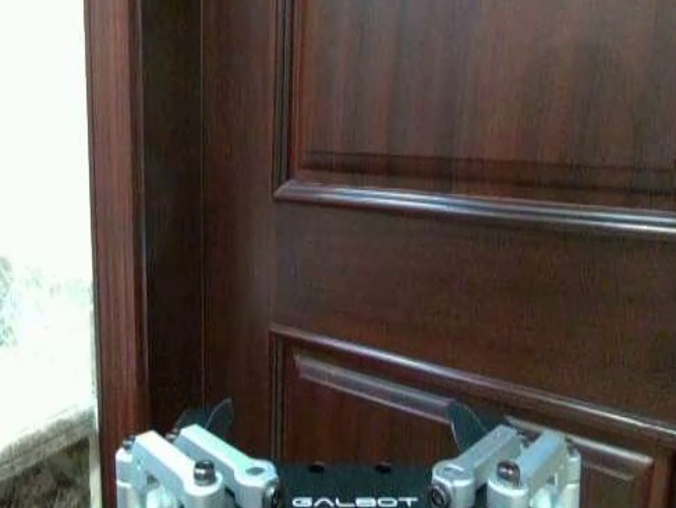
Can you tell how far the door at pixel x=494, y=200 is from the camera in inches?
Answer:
17.8 in
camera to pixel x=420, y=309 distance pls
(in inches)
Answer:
19.4 in
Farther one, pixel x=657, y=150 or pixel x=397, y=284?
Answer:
pixel x=397, y=284
